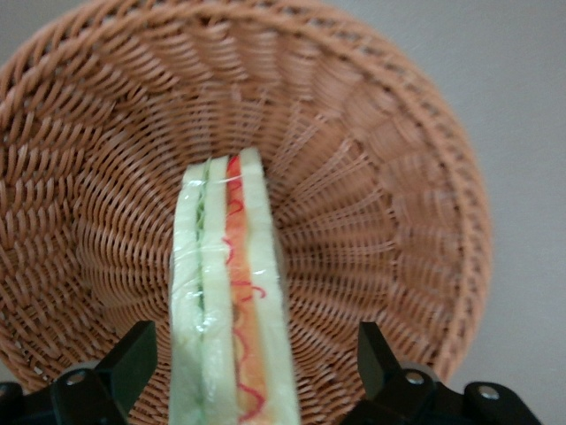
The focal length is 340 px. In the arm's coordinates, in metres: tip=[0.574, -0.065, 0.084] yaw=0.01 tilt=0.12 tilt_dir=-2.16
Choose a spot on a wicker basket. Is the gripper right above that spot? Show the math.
Wicker basket: pixel (128, 92)
Going straight down, the gripper lands at: (259, 327)
Gap right in the image ≈ -0.079 m
Gap up in the image ≈ 0.113 m
Image right, in the arm's axes = (cos(yaw), sin(yaw)) = (cos(0.01), sin(0.01)) = (1.000, 0.010)
Image up, in the arm's axes = (-sin(yaw), cos(yaw)) = (-0.010, 1.000)
Move = gap right * image right + gap up * image up = -0.079 * (1.000, 0.010) + 0.113 * (-0.010, 1.000) = (-0.080, 0.112) m
New position = tip + move = (0.574, -0.065) + (-0.080, 0.112) = (0.494, 0.047) m
Distance to move = sqrt((-0.080)^2 + 0.112^2) = 0.138 m
Lined up (within 0.02 m)? 0.138 >= 0.02, so no
